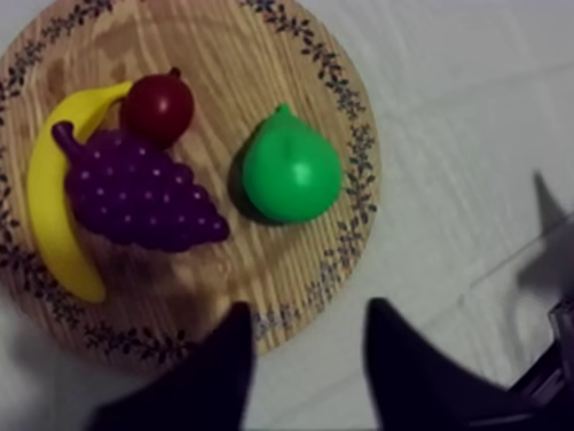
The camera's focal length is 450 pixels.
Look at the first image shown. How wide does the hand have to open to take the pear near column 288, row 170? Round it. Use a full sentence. The pear near column 288, row 170 is roughly 3 inches across.
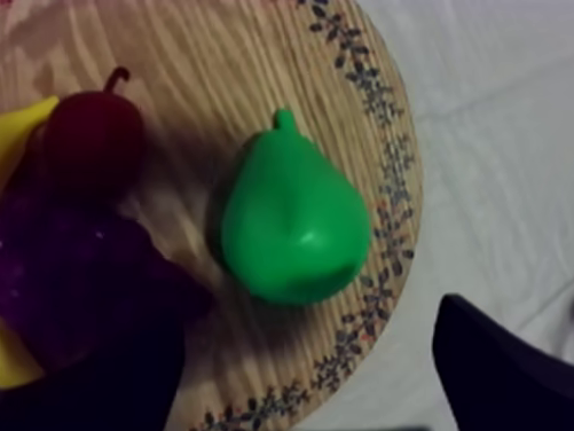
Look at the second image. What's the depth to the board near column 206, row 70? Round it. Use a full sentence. The board near column 206, row 70 has a depth from the camera of 9 inches.
